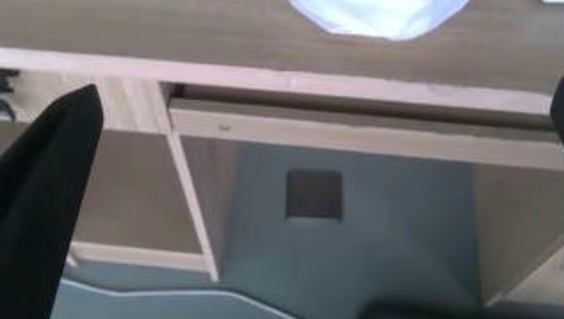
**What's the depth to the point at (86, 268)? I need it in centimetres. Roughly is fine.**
Around 112 cm

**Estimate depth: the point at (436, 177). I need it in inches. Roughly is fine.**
Around 49 in

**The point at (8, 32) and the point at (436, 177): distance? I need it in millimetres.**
Around 930 mm

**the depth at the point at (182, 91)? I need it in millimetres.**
Around 584 mm

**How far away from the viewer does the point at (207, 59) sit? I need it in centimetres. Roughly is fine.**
Around 48 cm

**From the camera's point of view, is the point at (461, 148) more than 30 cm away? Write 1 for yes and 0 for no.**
1

